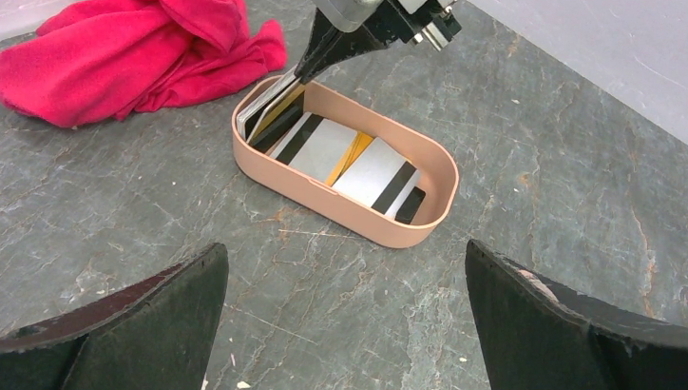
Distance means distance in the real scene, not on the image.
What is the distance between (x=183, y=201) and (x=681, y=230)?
20.08 inches

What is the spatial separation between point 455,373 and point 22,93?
1.234ft

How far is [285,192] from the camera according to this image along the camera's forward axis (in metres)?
0.333

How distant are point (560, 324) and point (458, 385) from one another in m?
0.241

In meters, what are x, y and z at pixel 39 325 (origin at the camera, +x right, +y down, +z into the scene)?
(-0.059, 0.025, 0.079)

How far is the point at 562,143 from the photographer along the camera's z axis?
476mm

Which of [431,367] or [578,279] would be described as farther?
[578,279]

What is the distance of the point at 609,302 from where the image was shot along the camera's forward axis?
14.27 inches

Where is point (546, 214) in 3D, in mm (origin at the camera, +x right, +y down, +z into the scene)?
(203, 20, 406)

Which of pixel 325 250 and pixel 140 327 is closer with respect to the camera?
pixel 140 327

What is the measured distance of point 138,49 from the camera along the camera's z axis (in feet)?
1.092

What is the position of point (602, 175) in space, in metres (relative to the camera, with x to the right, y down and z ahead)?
(0.293, -0.022, 0.459)

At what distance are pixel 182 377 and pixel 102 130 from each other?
0.993ft

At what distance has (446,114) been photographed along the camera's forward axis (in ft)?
1.499

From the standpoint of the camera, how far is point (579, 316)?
0.259ft

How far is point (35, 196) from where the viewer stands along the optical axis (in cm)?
30.0

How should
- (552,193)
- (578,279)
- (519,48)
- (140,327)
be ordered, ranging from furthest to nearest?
(519,48), (552,193), (578,279), (140,327)

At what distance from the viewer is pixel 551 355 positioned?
84mm

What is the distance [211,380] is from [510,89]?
46.3 centimetres

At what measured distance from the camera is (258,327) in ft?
0.929

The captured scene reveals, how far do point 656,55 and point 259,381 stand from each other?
616 mm

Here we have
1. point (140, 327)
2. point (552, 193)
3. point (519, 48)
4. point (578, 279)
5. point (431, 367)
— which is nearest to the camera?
point (140, 327)

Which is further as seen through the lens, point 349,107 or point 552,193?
point 552,193
